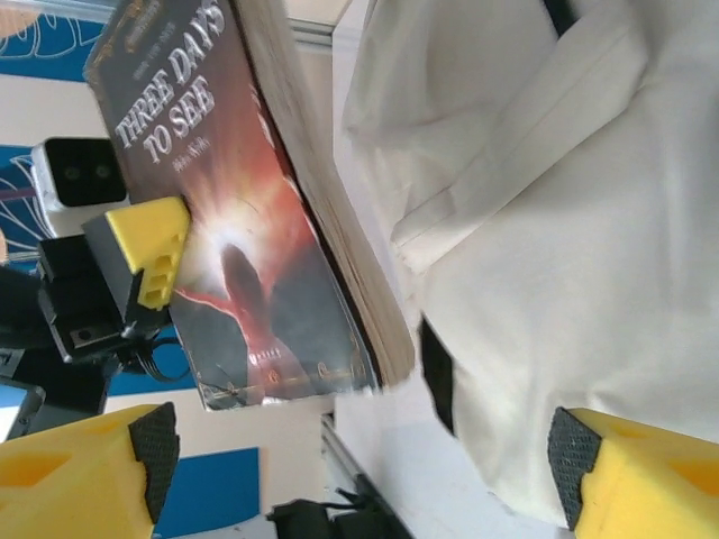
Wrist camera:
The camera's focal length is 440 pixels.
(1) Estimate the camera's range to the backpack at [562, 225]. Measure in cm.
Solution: It's roughly 21.1 centimetres from the lens.
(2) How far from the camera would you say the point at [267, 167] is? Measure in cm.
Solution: Maybe 16.2 centimetres.
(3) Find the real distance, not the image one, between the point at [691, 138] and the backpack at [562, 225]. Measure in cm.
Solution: Approximately 6.0 centimetres.
